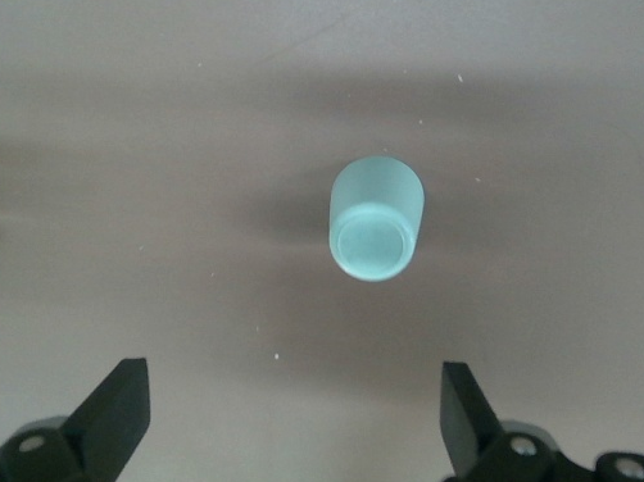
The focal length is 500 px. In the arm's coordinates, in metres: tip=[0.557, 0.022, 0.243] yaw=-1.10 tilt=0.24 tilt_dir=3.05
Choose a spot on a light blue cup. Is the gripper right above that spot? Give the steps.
Light blue cup: at (376, 200)
Spot straight below the gripper: (349, 197)
Offset right in the image ≈ 0.019 m
Offset up in the image ≈ 0.000 m
Image right, in the arm's axes = (cos(yaw), sin(yaw)) = (cos(-1.10), sin(-1.10)) = (0.454, -0.891)
Image up, in the arm's axes = (-sin(yaw), cos(yaw)) = (0.891, 0.454)
Move = offset right × image right + offset up × image up = 0.019 × (0.454, -0.891) + 0.000 × (0.891, 0.454) = (0.009, -0.017) m
Target = tip + move = (0.557, 0.022) + (0.009, -0.017) = (0.566, 0.005) m
Length of the move = √(0.009² + (-0.017)²) = 0.019 m
Lined up (within 0.02 m)? 0.019 < 0.02, so yes
